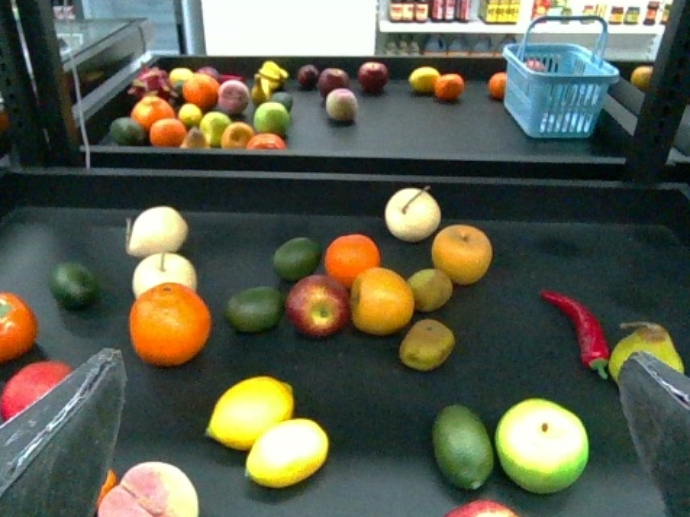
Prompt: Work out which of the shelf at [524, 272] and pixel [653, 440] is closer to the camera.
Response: Pretty sure it's pixel [653, 440].

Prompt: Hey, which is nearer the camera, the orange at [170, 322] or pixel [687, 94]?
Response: Closer: the orange at [170, 322]

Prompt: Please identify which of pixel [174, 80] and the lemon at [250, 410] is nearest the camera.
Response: The lemon at [250, 410], by the look of it.

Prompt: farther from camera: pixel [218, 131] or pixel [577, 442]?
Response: Farther: pixel [218, 131]

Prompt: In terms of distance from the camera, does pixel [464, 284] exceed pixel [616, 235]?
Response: no

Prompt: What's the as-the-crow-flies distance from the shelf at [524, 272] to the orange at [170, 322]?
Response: About 526 millimeters.

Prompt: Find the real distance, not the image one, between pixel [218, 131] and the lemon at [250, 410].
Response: Roughly 837 millimeters in a straight line.

